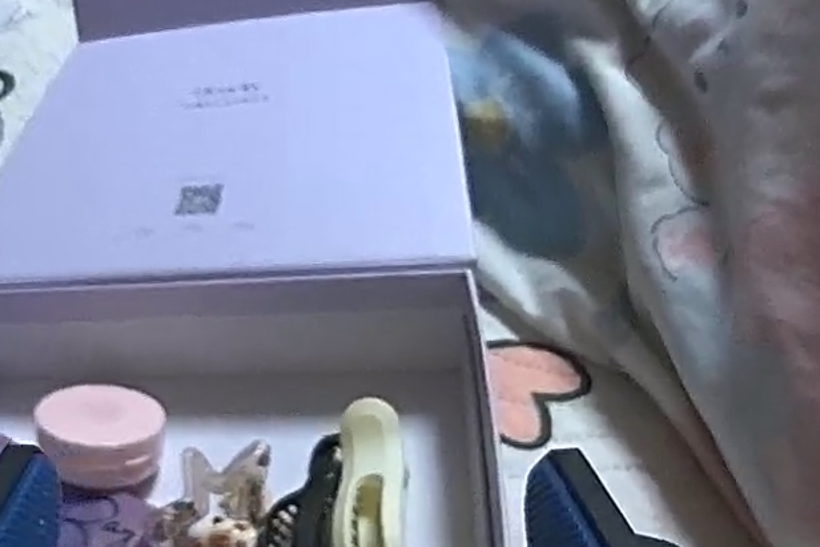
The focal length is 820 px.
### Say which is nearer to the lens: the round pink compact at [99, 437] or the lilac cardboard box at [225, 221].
The round pink compact

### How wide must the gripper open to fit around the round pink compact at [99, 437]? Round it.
Approximately 5 cm

